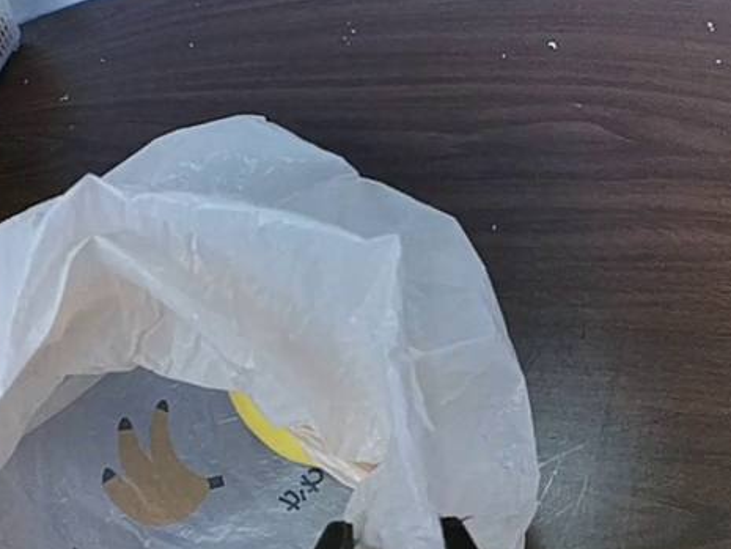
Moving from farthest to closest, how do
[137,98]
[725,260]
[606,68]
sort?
1. [137,98]
2. [606,68]
3. [725,260]

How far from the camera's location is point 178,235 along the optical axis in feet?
0.424

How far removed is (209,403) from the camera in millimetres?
238

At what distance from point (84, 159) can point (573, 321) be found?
35.5 cm

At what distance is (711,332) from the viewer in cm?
19.6

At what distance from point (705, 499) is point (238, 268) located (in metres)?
0.192

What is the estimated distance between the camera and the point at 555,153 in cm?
25.7

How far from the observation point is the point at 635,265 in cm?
22.0

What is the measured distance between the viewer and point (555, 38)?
29.4 centimetres

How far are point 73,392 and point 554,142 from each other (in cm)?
28.8

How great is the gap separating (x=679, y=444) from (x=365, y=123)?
233 millimetres

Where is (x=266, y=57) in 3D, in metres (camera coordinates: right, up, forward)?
(-0.071, 0.154, 0.355)

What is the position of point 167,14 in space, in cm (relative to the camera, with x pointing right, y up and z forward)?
(-18.7, 24.0, 43.4)

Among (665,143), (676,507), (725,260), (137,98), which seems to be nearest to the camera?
(676,507)

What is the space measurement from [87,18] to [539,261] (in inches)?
21.51

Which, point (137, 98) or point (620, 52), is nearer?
point (620, 52)

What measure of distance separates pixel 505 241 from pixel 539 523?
0.127 metres

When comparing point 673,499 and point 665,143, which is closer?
point 673,499

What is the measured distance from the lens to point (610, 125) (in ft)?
0.839

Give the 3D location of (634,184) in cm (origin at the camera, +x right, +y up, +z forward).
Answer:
(13.2, 4.3, 23.7)

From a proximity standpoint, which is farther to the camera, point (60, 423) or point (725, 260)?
point (60, 423)

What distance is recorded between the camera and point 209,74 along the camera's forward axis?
36.6 cm

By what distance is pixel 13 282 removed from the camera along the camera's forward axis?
0.411ft
